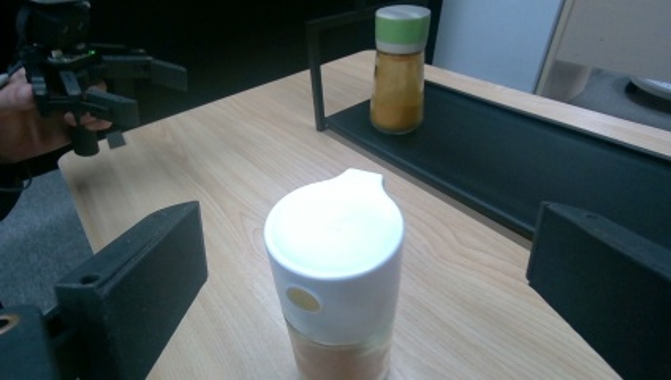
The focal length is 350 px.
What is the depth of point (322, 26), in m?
0.421
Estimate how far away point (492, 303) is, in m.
0.269
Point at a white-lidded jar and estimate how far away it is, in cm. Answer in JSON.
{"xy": [334, 224], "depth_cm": 16.0}
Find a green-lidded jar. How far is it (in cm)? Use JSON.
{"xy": [401, 19], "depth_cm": 36.1}
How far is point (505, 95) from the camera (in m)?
0.574
